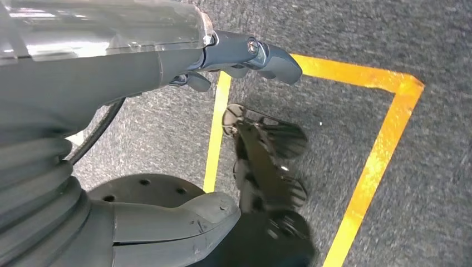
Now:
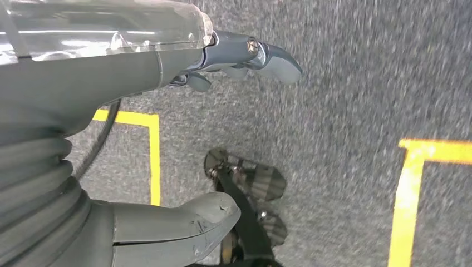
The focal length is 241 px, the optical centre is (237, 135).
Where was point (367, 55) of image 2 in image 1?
out of view
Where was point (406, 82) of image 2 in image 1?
out of view
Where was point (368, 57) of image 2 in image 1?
out of view
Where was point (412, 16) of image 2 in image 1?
out of view
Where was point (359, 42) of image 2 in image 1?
out of view
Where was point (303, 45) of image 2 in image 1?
out of view
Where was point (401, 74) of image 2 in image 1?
out of view
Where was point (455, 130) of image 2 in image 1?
out of view
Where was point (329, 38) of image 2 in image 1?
out of view
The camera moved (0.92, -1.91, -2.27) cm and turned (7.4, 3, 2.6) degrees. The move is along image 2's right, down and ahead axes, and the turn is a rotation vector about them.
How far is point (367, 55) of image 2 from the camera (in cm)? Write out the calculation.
Same point in image 1: out of view, so can't triangulate
Estimated depth ≈ 23.9 cm
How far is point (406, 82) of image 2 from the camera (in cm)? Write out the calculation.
Same point in image 1: out of view, so can't triangulate
Estimated depth ≈ 22.8 cm
